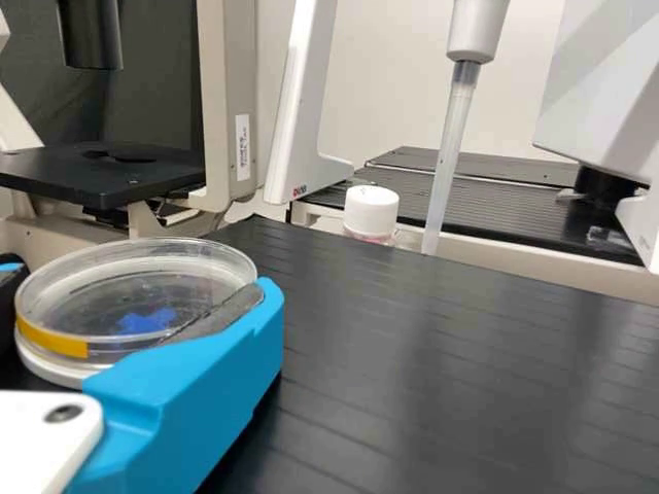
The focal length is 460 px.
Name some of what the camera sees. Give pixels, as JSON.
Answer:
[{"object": "black bench", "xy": [464, 359]}, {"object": "petri dish", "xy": [130, 258]}]

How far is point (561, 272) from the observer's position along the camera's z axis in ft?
1.09
